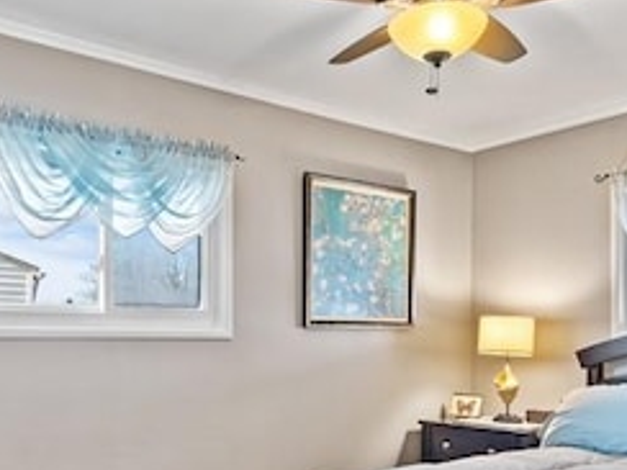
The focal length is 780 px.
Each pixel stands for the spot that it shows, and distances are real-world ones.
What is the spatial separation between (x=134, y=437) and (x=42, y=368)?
0.51m

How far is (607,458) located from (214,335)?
1.80 meters

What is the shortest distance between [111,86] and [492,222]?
7.95 ft

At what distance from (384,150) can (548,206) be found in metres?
0.98

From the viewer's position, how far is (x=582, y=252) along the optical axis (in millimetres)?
4267

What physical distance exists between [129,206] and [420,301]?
1.92m

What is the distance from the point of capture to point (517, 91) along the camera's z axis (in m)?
3.96

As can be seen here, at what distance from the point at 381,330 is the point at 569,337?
102cm

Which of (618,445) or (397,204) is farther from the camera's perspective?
(397,204)

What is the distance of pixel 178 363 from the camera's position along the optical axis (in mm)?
3505

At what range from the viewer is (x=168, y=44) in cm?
339

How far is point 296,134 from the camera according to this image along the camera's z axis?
13.5 ft

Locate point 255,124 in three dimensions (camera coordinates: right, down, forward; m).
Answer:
(-0.29, -0.53, 3.95)

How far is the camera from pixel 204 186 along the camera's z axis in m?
3.62

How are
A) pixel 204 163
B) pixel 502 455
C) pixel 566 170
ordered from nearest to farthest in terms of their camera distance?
pixel 502 455, pixel 204 163, pixel 566 170

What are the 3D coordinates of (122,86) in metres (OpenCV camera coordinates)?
(-0.84, -0.63, 3.50)

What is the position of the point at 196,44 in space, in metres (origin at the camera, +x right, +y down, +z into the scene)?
(-0.49, -0.78, 3.39)

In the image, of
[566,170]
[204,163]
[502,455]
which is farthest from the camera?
[566,170]

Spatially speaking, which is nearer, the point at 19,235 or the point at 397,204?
the point at 19,235

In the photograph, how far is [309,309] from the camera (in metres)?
4.01

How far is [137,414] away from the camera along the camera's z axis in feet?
11.0

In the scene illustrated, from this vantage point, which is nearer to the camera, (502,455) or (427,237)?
(502,455)

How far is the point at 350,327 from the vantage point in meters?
4.19
